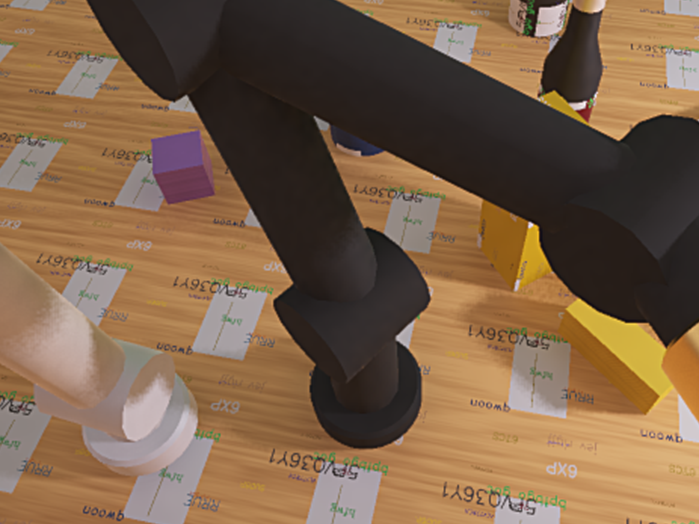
From where the camera stands, is the block at (x=618, y=354) or point (x=607, y=46) closer?
the block at (x=618, y=354)
Of point (x=97, y=370) and point (x=612, y=464), which sits deeper in the scene?
point (x=612, y=464)
ok so point (x=391, y=375) and point (x=26, y=296), which one is further away from the camera in this shot
point (x=391, y=375)
is point (x=553, y=17) further away than 50 cm from cam
yes
Camera-to-point (x=491, y=416) range? Round it.
61 cm
